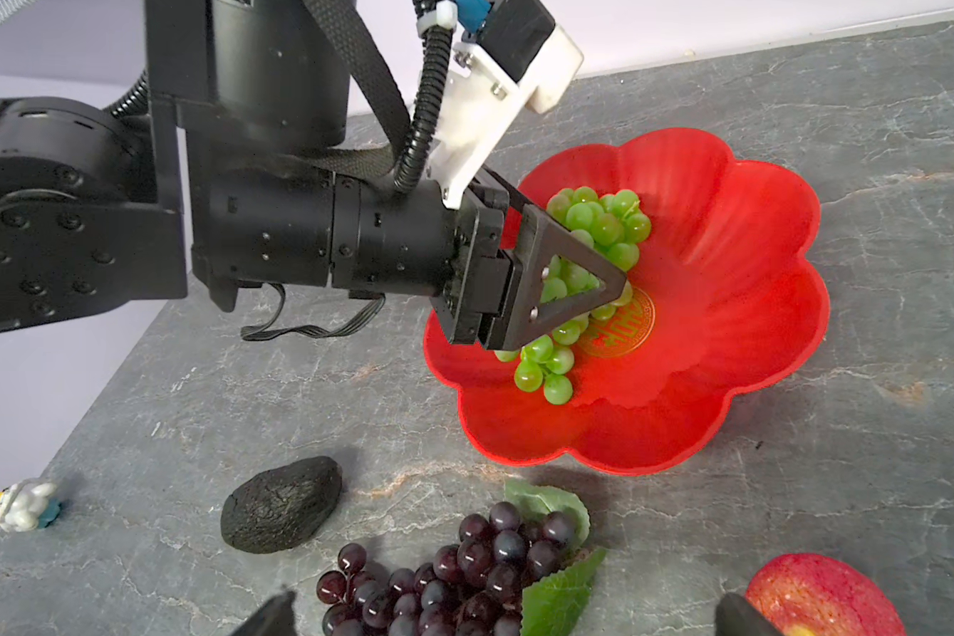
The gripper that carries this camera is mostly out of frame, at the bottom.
<question>How far across, left or right, is the red scalloped fruit bowl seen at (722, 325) from the jaws?</question>
<answer>Right by 14.2 cm</answer>
<question>Robot, how far are your fingertips from the blackish avocado seen at (280, 506)?</question>
<answer>28.9 cm</answer>
<question>Is the target, the red apple, left or right of where the fingers are?</question>
<answer>Right</answer>
